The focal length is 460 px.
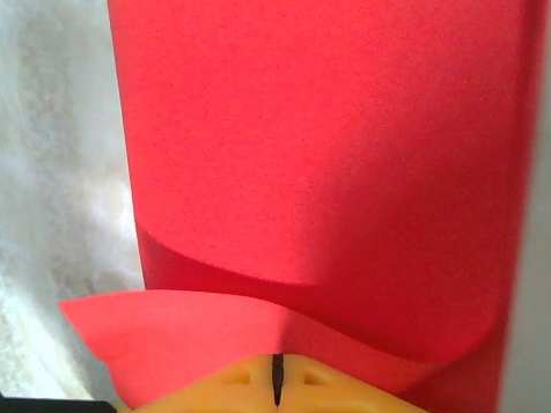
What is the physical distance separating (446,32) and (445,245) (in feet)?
0.102

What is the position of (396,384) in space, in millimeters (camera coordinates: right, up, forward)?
(22, -32, 81)

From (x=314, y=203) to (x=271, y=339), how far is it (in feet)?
0.110

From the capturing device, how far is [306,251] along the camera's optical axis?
0.090 meters

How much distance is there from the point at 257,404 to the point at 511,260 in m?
0.044

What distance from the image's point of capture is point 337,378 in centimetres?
7.8

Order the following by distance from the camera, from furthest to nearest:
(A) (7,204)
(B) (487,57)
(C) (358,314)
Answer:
(A) (7,204) → (C) (358,314) → (B) (487,57)

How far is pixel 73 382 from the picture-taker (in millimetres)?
218

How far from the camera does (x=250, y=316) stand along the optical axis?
10.3 centimetres

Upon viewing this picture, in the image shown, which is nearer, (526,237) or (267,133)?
(526,237)

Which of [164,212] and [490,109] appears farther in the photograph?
[164,212]

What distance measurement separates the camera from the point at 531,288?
63 millimetres

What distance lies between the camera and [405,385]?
3.13 inches

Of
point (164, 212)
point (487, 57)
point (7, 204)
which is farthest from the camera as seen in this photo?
point (7, 204)

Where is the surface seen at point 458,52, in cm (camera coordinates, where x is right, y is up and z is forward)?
(2.5, 2.1, 6.2)

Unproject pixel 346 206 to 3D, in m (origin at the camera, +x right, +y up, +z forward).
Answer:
(0.013, 0.000, 0.081)

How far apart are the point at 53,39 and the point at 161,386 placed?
12.0 cm

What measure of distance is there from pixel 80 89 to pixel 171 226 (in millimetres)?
64

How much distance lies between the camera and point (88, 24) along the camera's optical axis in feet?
0.446

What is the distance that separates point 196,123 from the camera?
0.104 metres

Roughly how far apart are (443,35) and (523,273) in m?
0.035

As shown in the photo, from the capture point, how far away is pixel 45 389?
0.257 m
